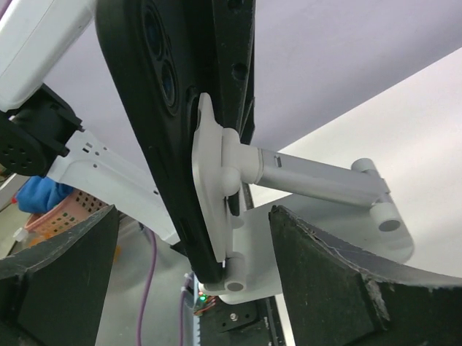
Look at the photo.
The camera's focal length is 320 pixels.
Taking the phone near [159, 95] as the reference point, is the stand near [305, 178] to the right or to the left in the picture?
right
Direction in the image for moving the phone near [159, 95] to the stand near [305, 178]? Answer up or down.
down
